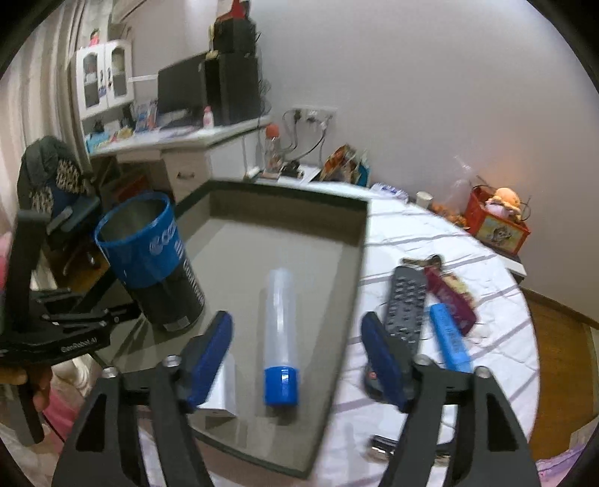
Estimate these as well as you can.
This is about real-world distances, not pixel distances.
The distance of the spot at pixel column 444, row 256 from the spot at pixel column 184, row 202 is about 14.1 inches.
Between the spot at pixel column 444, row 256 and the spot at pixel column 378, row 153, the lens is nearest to the spot at pixel column 444, row 256.
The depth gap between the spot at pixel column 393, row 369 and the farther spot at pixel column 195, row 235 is 9.1 inches.
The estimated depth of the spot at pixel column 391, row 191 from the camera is 40.9 inches.
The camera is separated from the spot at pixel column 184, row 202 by 10.7 inches.
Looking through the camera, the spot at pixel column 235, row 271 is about 9.8 inches away.
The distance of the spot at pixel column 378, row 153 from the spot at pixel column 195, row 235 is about 39.8 inches.
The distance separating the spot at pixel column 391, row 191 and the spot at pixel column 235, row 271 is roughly 39.9 inches.
